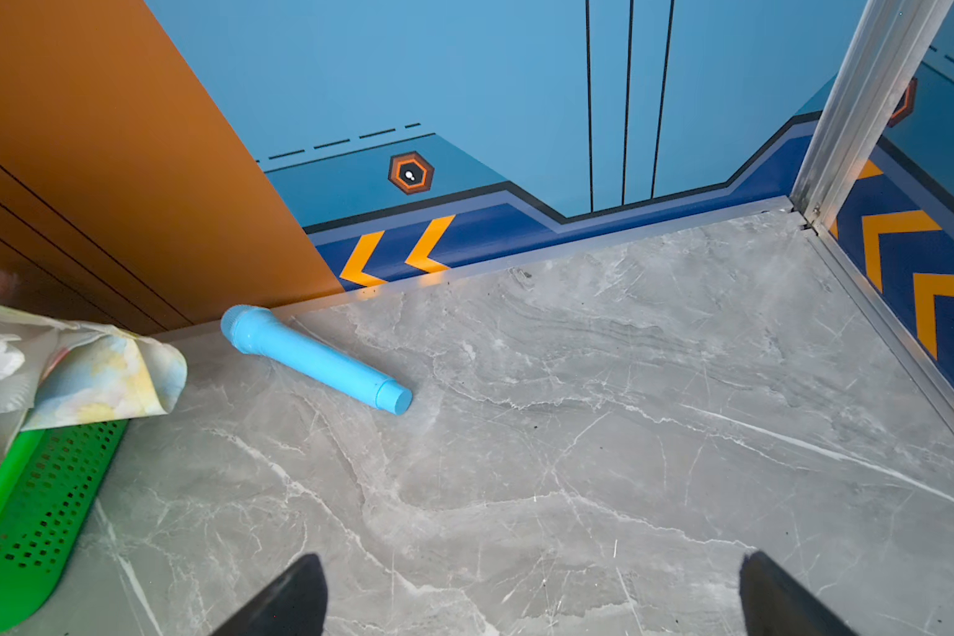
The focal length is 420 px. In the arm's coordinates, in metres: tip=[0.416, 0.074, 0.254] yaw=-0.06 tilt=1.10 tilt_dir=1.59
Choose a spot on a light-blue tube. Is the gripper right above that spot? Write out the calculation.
Light-blue tube: pixel (318, 360)
Going straight down, the gripper lands at: (580, 632)
Error right in the image: about -0.238 m
Error up in the image: about 0.209 m
Image right, in the arm's axes = (cos(yaw), sin(yaw)) = (cos(-0.06), sin(-0.06)) = (0.998, -0.060)
Image up, in the arm's axes = (-sin(yaw), cos(yaw)) = (0.060, 0.998)
Move = error right * image right + error up * image up = -0.238 * (0.998, -0.060) + 0.209 * (0.060, 0.998) = (-0.225, 0.223) m
New position = tip + move = (0.416, 0.074) + (-0.225, 0.223) = (0.191, 0.297) m
Length of the move = sqrt((-0.225)^2 + 0.223^2) = 0.317 m
Lined up (within 0.02 m)? 0.317 >= 0.02, so no
